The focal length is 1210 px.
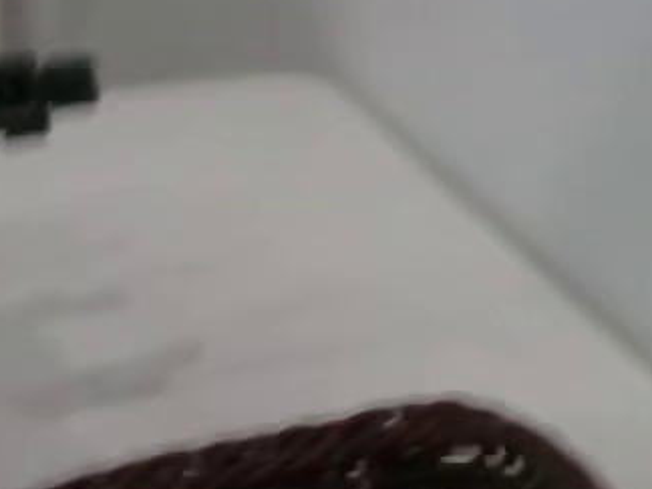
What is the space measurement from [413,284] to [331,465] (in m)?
0.282

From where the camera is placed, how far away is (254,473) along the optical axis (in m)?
0.408

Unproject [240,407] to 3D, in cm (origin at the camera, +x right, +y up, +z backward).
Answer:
(-4.1, -7.7, -58.4)

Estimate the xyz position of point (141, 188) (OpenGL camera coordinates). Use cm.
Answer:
(-11.3, 3.4, -74.1)

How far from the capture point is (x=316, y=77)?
2.963ft

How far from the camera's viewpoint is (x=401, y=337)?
25.55 inches

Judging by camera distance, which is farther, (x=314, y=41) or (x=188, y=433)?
(x=314, y=41)

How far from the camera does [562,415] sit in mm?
611

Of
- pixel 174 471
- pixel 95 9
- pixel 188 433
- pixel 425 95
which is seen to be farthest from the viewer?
pixel 95 9

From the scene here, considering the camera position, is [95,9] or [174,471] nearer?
[174,471]

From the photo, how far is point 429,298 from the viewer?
0.681 meters

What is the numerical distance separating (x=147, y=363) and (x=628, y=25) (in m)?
0.296

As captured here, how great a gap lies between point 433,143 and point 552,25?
139 mm

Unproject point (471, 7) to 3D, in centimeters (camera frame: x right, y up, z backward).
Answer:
(8.8, 14.3, -73.5)

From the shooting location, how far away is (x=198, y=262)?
0.682 meters

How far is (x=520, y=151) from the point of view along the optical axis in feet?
2.373

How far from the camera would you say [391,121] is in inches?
32.86

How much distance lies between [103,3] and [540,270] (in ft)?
1.949

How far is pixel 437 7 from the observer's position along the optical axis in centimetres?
76.5

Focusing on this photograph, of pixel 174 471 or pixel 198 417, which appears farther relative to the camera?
pixel 198 417

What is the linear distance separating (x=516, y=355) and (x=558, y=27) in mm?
181

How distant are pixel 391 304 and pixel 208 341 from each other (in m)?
0.108

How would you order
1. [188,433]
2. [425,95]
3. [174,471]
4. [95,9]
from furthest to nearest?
[95,9], [425,95], [188,433], [174,471]
